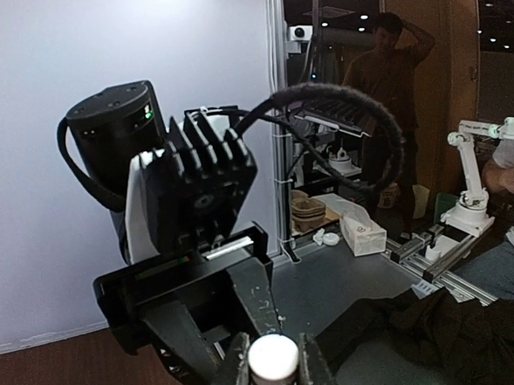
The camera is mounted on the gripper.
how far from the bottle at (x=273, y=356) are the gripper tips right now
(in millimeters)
18 mm
